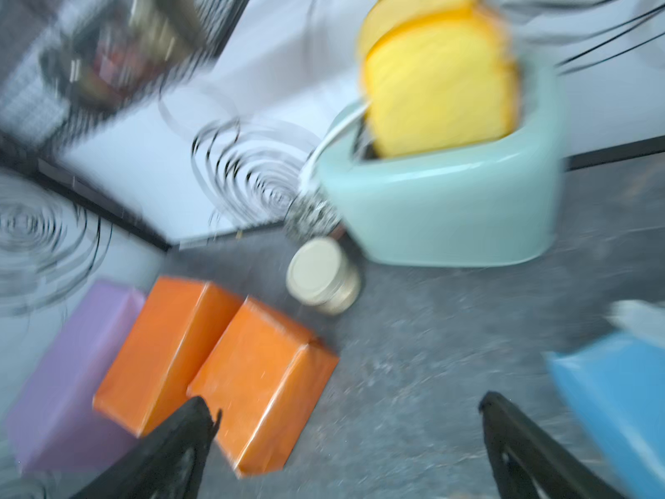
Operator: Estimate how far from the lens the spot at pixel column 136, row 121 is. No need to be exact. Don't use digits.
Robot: Forty-eight centimetres.
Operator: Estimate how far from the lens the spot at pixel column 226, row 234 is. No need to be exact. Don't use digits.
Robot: Sixty-seven centimetres.
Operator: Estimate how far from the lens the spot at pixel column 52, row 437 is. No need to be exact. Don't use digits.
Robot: Thirty-eight centimetres.
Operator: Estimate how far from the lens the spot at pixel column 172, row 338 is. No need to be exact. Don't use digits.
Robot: Thirty-eight centimetres.
